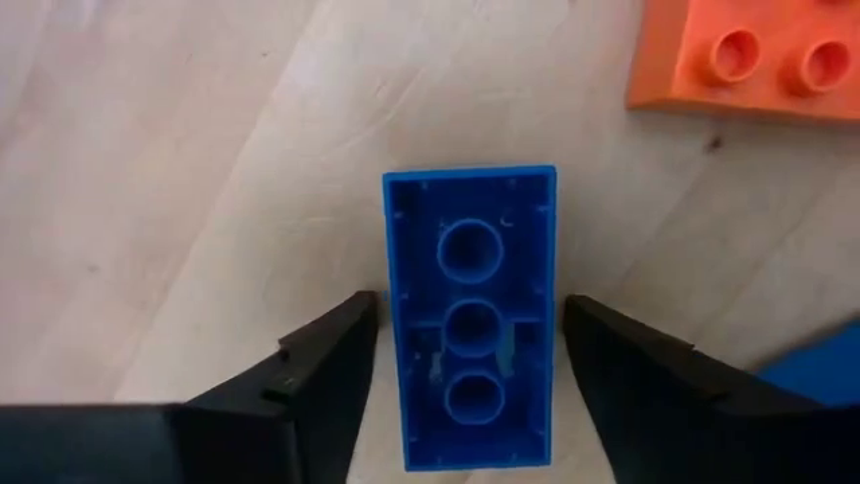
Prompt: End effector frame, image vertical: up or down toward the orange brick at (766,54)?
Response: up

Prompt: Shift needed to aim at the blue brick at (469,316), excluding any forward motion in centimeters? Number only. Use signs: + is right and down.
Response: [-0.2, -0.8]

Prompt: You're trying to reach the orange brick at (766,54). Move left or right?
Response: right

